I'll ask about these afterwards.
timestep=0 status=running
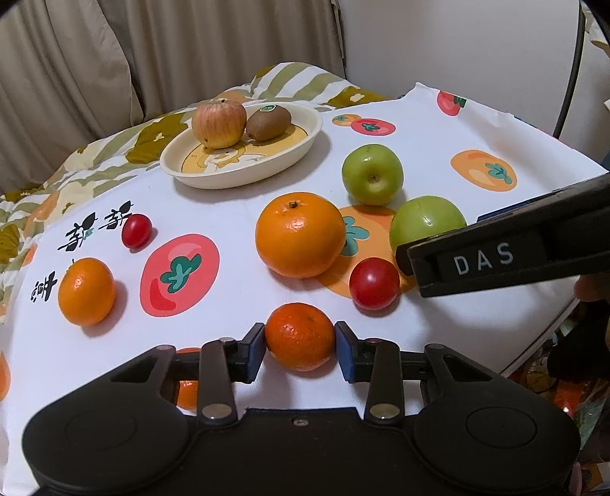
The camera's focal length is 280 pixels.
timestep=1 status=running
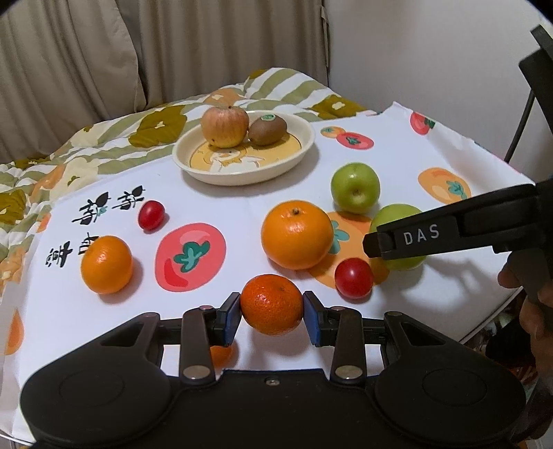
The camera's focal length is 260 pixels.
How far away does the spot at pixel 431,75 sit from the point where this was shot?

Relative to the camera, the spot at pixel 431,75 sits at a depth of 0.655 m.

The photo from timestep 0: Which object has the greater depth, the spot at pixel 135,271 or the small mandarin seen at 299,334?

Ranking the spot at pixel 135,271 and the small mandarin seen at 299,334 by depth, the farther comes out as the spot at pixel 135,271.

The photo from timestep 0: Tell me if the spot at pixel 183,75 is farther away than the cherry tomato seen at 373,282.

Yes.

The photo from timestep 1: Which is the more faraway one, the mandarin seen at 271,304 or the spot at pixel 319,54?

Given the mandarin seen at 271,304 and the spot at pixel 319,54, the farther one from the lens is the spot at pixel 319,54.

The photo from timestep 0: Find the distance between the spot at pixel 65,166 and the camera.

Along the camera's viewing axis, the spot at pixel 65,166 is 0.945 m out.

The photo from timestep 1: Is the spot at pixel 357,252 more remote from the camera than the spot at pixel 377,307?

Yes.

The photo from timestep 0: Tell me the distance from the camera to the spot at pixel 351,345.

The distance between the lens and the spot at pixel 351,345 is 0.109 m.

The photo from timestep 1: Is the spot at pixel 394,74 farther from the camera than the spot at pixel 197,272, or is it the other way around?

From the camera's viewpoint, the farther of the spot at pixel 394,74 and the spot at pixel 197,272 is the spot at pixel 394,74.

